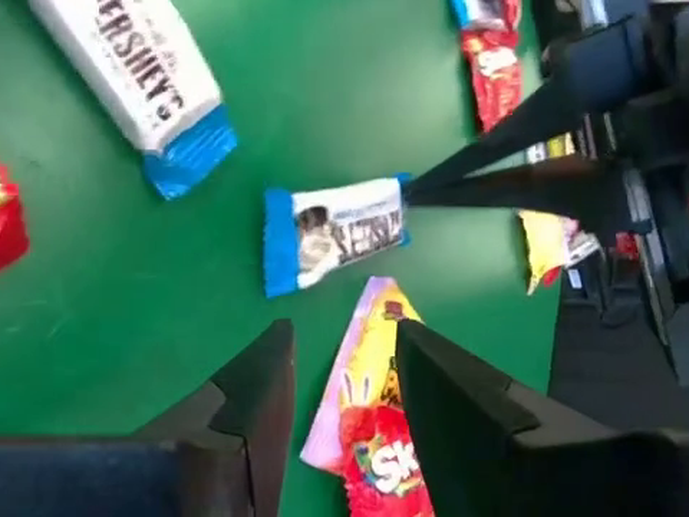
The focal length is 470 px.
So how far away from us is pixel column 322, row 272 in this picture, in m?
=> 0.160 meters
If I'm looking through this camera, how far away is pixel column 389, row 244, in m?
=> 0.200 meters
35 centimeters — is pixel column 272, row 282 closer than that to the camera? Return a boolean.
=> true
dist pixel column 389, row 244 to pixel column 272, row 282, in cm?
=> 6.9 centimeters
